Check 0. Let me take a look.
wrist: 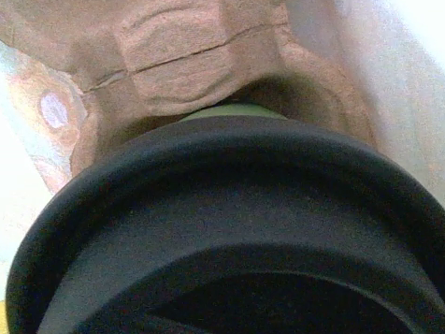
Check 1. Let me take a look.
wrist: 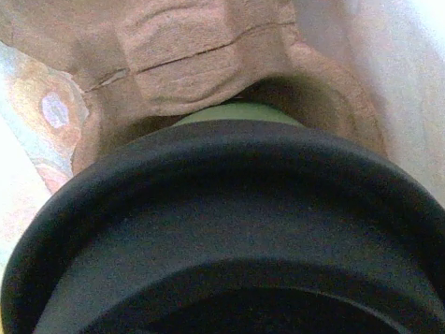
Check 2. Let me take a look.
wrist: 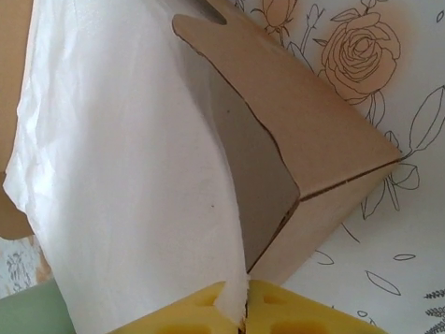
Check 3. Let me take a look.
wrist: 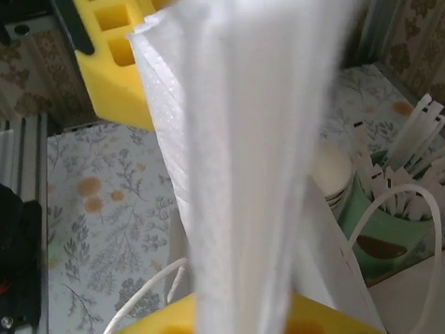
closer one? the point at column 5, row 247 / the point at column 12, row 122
The point at column 5, row 247 is closer to the camera.
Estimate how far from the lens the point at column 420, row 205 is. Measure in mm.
The point at column 420, row 205 sits about 347 mm away.
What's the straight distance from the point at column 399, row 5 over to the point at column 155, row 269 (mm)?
approx 705 mm
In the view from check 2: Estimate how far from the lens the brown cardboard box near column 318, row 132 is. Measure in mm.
Roughly 97 mm from the viewpoint.
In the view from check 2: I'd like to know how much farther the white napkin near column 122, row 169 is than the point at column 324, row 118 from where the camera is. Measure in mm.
Around 28 mm deeper.
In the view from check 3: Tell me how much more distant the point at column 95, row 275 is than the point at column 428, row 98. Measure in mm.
By about 130 mm.
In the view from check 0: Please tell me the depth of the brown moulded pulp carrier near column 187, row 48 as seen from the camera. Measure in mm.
Roughly 127 mm from the viewpoint.
